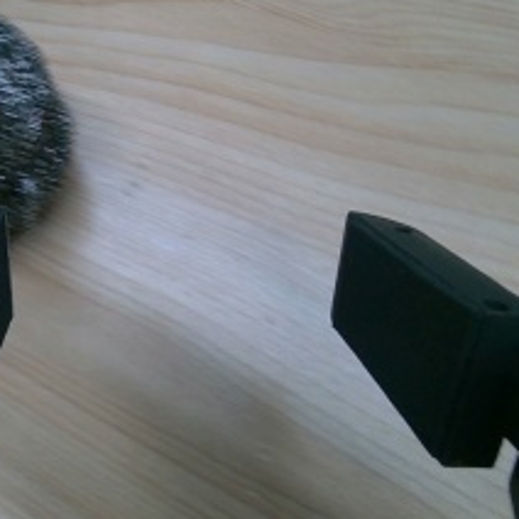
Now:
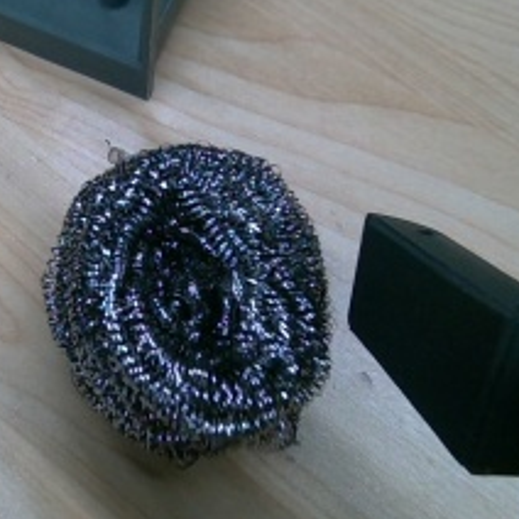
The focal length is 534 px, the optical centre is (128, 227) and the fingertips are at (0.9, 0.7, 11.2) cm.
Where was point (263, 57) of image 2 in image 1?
out of view
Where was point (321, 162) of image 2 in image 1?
[97, 46]
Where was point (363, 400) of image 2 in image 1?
[134, 203]
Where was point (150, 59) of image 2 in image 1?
out of view
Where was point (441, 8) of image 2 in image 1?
out of view
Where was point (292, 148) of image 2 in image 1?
[73, 40]
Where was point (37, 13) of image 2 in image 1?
out of view
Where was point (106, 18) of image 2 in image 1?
out of view
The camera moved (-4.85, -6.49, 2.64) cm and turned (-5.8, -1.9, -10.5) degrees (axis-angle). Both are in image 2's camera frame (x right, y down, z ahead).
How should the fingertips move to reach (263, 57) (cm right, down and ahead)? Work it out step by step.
In image 1: out of view, so can't triangulate
Depth by eye ≈ 17.4 cm
Right of the camera = (x − centre x) × depth / focal length = (263 − 128) × 17.4 / 534 = 4.4 cm
Down from the camera = (y − centre y) × depth / focal length = (57 − 227) × 17.4 / 534 = -5.5 cm
Offset = (right, down, depth) − fingertips = (4.4, -5.5, 17.4) − (0.9, 0.7, 11.2) = (3.5, -6.2, 6.2) cm
If I closed now, would that point be between the fingertips? no
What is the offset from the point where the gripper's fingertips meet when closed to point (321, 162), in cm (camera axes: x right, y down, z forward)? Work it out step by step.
In image 1: (97, 46)
Lens distortion: small
Without the rotation = (97, 46) rotated by (5.8, 1.9, 10.5) degrees = (154, -17)
Shift in y = -17 − 162 = -179 px
Pixels from centre = -17 − 227 = -244 px
Depth = (focal length × move down − pixels from centre × move ahead) / shift = (534 × (-6.49) − (-244) × 2.64) / (-179) = (-3465.66 − (-644.16)) / (-179) = -2821.5 / (-179) = 15.8 cm
Right of the camera = (x − centre x) × depth / focal length = (321 − 128) × 15.8 / 534 = 5.7 cm
Down from the camera = (y − centre y) × depth / focal length = (162 − 227) × 15.8 / 534 = -1.9 cm
Offset = (right, down, depth) − fingertips = (5.7, -1.9, 15.8) − (0.9, 0.7, 11.2) = (4.8, -2.6, 4.6) cm
If I closed now, would that point be between the fingertips? no
